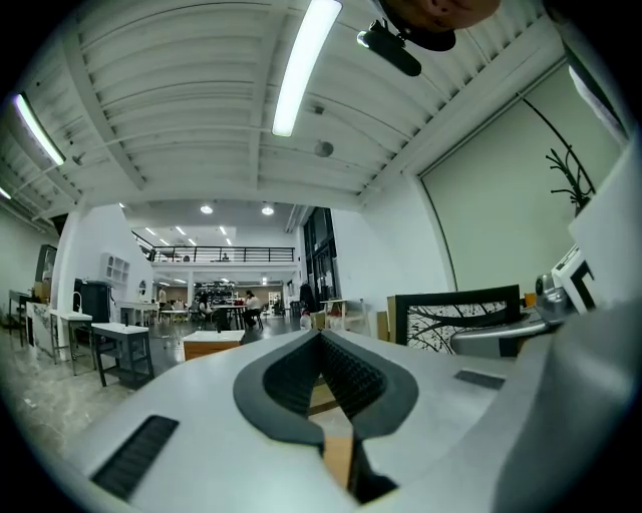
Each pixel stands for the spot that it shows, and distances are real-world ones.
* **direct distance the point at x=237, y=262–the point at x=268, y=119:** 469 centimetres.
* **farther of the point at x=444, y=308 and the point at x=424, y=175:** The point at x=424, y=175.
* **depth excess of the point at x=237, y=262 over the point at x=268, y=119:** 372 centimetres.
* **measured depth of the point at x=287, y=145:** 163 centimetres.
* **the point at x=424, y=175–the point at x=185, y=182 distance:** 353 centimetres.
